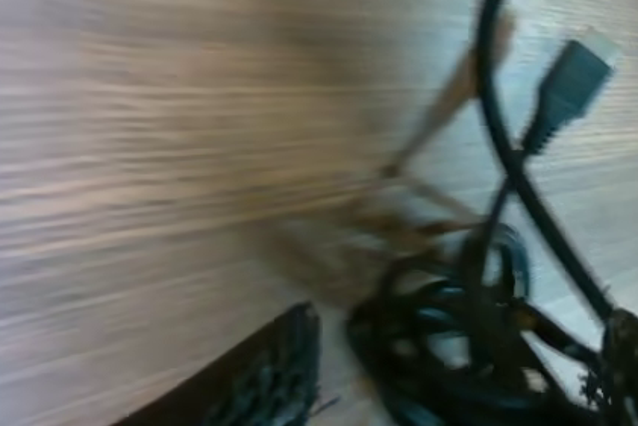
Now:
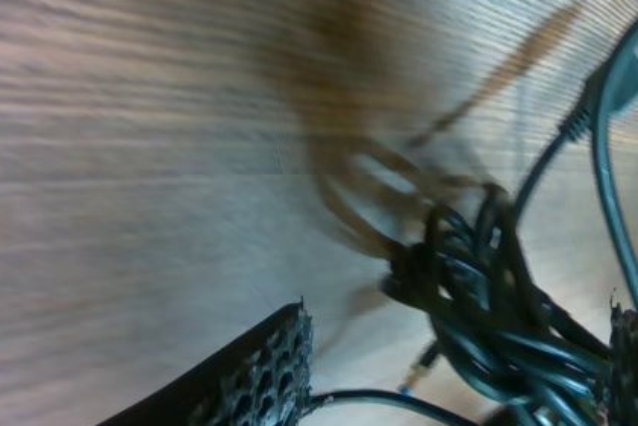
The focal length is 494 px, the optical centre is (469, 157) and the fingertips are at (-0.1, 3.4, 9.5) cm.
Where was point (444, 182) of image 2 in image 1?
[422, 231]
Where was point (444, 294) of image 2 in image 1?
[404, 350]
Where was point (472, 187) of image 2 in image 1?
[458, 230]
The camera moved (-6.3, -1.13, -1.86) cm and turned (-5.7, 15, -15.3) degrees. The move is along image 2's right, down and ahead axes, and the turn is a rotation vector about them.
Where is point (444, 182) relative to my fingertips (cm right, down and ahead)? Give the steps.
In image 1: (422, 231)
Lens distortion: small
Without the rotation = (422, 231) rotated by (5.7, -15, 15.3) degrees = (275, 151)
Disparity in x = 275 - 444 = -169 px
Pixels from centre = 275 - 469 = -194 px
Depth = (focal length * move right - pixels from centre * move ahead) / disparity = (494 * (-6.3) - (-194) * (-1.86)) / (-169) = (-3112.2 - 360.84) / (-169) = -3473.04 / (-169) = 20.6 cm
Right of the camera = (x - centre x) * depth / focal length = (444 - 469) * 20.6 / 494 = -1.0 cm
Down from the camera = (y - centre y) * depth / focal length = (182 - 157) * 20.6 / 494 = 1.0 cm
Offset = (right, down, depth) - fingertips = (-1.0, 1.0, 20.6) - (-0.1, 3.4, 9.5) = (-0.9, -2.4, 11.1) cm
Would closing now pinch that exact spot? no
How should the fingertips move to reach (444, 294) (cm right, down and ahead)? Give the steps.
In image 1: (404, 350)
Lens distortion: small
Without the rotation = (404, 350) rotated by (5.7, -15, 15.3) degrees = (224, 267)
Disparity in x = 224 - 444 = -220 px
Pixels from centre = 224 - 469 = -245 px
Depth = (focal length * move right - pixels from centre * move ahead) / disparity = (494 * (-6.3) - (-245) * (-1.86)) / (-220) = (-3112.2 - 455.7) / (-220) = -3567.9 / (-220) = 16.2 cm
Right of the camera = (x - centre x) * depth / focal length = (444 - 469) * 16.2 / 494 = -0.8 cm
Down from the camera = (y - centre y) * depth / focal length = (294 - 157) * 16.2 / 494 = 4.5 cm
Offset = (right, down, depth) - fingertips = (-0.8, 4.5, 16.2) - (-0.1, 3.4, 9.5) = (-0.7, 1.1, 6.7) cm
Would closing now pinch that exact spot? no
